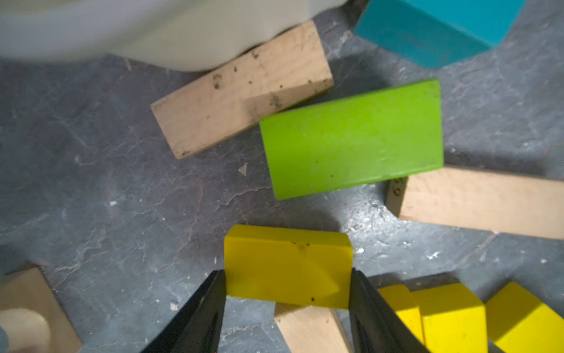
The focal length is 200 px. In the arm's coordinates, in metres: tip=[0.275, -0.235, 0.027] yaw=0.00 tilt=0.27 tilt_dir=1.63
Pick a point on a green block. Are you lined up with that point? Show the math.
Green block: pixel (350, 138)
Where the gripper would land: (284, 283)
Gap right in the picture ≈ 0.023 m
Gap up in the picture ≈ 0.065 m
Picture right, in the arm's axes = (cos(yaw), sin(yaw)) = (cos(0.00), sin(0.00)) = (1.000, 0.000)
Picture up, in the arm's axes = (-sin(yaw), cos(yaw)) = (0.000, 1.000)
Move = gap right * picture right + gap up * picture up = 0.023 * (1.000, 0.000) + 0.065 * (0.000, 1.000) = (0.023, 0.065) m
Goal = tip + move = (0.275, -0.235) + (0.023, 0.065) = (0.298, -0.170) m
Distance to move = sqrt(0.023^2 + 0.065^2) = 0.069 m
Lined up (within 0.02 m)? 0.069 >= 0.02, so no
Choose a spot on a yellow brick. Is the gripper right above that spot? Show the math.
Yellow brick: pixel (288, 260)
Where the gripper would land: (284, 283)
Gap right in the picture ≈ 0.002 m
Gap up in the picture ≈ 0.015 m
Picture right, in the arm's axes = (cos(yaw), sin(yaw)) = (cos(0.00), sin(0.00)) = (1.000, 0.000)
Picture up, in the arm's axes = (-sin(yaw), cos(yaw)) = (0.000, 1.000)
Move = gap right * picture right + gap up * picture up = 0.002 * (1.000, 0.000) + 0.015 * (0.000, 1.000) = (0.002, 0.015) m
Goal = tip + move = (0.275, -0.235) + (0.002, 0.015) = (0.277, -0.220) m
Distance to move = sqrt(0.002^2 + 0.015^2) = 0.015 m
Lined up (within 0.02 m)? 0.015 < 0.02, so yes
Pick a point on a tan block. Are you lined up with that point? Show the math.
Tan block: pixel (308, 326)
Where the gripper would land: (284, 283)
Gap right in the picture ≈ 0.012 m
Gap up in the picture ≈ -0.024 m
Picture right, in the arm's axes = (cos(yaw), sin(yaw)) = (cos(0.00), sin(0.00)) = (1.000, 0.000)
Picture up, in the arm's axes = (-sin(yaw), cos(yaw)) = (0.000, 1.000)
Move = gap right * picture right + gap up * picture up = 0.012 * (1.000, 0.000) + (-0.024) * (0.000, 1.000) = (0.012, -0.024) m
Goal = tip + move = (0.275, -0.235) + (0.012, -0.024) = (0.287, -0.259) m
Distance to move = sqrt(0.012^2 + (-0.024)^2) = 0.027 m
Lined up (within 0.02 m)? 0.027 >= 0.02, so no
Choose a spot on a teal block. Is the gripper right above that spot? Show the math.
Teal block: pixel (427, 30)
Where the gripper would land: (284, 283)
Gap right in the picture ≈ 0.048 m
Gap up in the picture ≈ 0.098 m
Picture right, in the arm's axes = (cos(yaw), sin(yaw)) = (cos(0.00), sin(0.00)) = (1.000, 0.000)
Picture up, in the arm's axes = (-sin(yaw), cos(yaw)) = (0.000, 1.000)
Move = gap right * picture right + gap up * picture up = 0.048 * (1.000, 0.000) + 0.098 * (0.000, 1.000) = (0.048, 0.098) m
Goal = tip + move = (0.275, -0.235) + (0.048, 0.098) = (0.323, -0.137) m
Distance to move = sqrt(0.048^2 + 0.098^2) = 0.109 m
Lined up (within 0.02 m)? 0.109 >= 0.02, so no
